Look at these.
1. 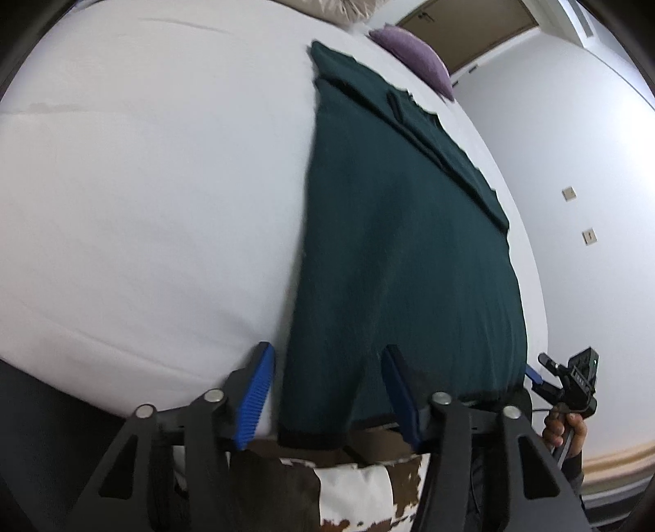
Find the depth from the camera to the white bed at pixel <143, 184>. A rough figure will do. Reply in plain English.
Looking through the camera, the white bed at pixel <143, 184> is about 101mm away.
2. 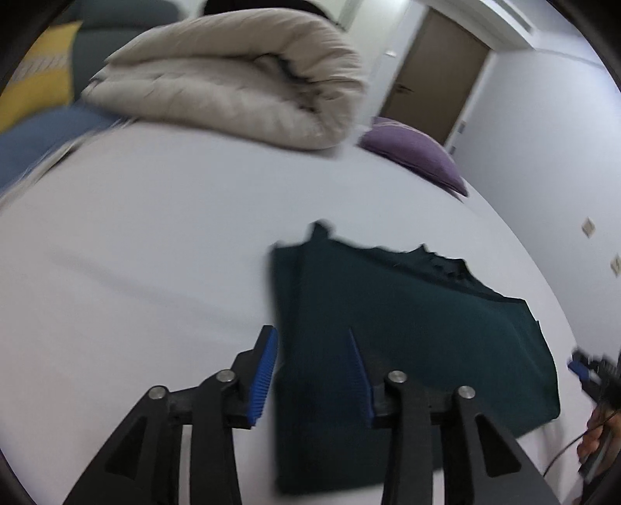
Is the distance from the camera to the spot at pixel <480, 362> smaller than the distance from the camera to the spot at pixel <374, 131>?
yep
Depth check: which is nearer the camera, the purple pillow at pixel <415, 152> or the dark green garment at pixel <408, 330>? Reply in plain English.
Weighing the purple pillow at pixel <415, 152> against the dark green garment at pixel <408, 330> for camera distance, the nearer is the dark green garment.
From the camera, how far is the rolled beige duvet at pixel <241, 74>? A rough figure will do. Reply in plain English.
From the lens, the rolled beige duvet at pixel <241, 74> is about 435mm away.
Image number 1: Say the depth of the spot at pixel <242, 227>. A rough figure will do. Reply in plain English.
From the look of it, the spot at pixel <242, 227> is 132mm from the camera.
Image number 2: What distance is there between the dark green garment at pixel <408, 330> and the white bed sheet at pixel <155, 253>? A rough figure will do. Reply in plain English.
Straight-line distance, the dark green garment at pixel <408, 330> to the white bed sheet at pixel <155, 253>: 270mm.
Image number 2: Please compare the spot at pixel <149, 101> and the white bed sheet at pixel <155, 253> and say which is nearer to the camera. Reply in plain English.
The spot at pixel <149, 101> and the white bed sheet at pixel <155, 253> differ in depth, and the closer of them is the white bed sheet at pixel <155, 253>.
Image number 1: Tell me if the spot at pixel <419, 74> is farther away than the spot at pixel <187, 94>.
yep
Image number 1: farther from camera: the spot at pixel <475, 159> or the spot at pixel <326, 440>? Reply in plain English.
Between the spot at pixel <475, 159> and the spot at pixel <326, 440>, the more distant from the lens is the spot at pixel <475, 159>.
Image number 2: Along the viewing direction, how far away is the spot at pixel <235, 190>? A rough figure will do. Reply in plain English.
The camera sees the spot at pixel <235, 190> at a depth of 326mm.
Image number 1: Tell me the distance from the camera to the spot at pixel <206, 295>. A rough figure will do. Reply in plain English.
The spot at pixel <206, 295> lies at roughly 110mm from the camera.
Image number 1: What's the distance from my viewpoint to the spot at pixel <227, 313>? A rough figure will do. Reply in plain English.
The camera's distance to the spot at pixel <227, 313> comes out to 114mm.
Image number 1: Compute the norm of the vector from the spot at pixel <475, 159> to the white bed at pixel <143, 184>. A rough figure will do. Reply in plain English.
As the crow flies, the spot at pixel <475, 159> to the white bed at pixel <143, 184> is 782mm.
